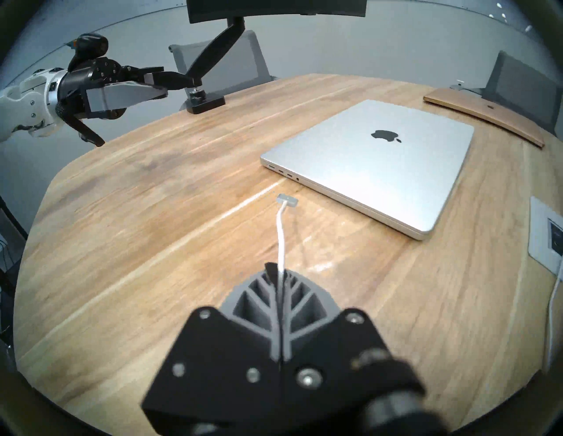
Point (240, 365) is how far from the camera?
About 0.055 m.
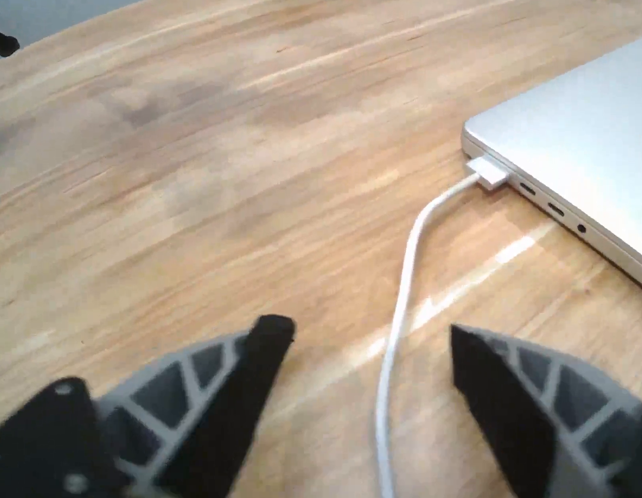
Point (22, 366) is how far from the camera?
About 0.143 m.
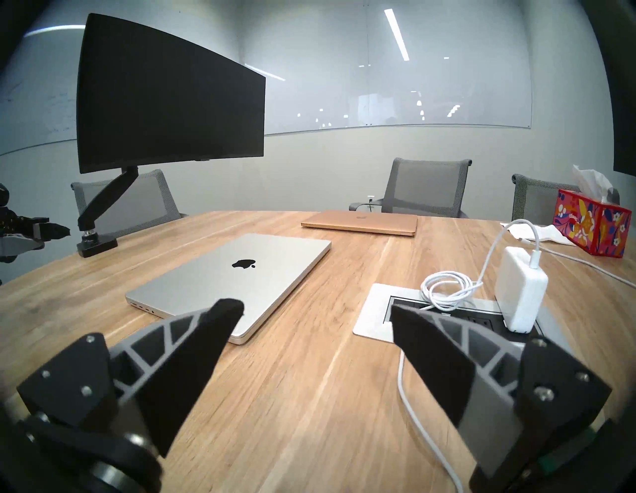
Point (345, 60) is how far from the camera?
About 2.114 m.
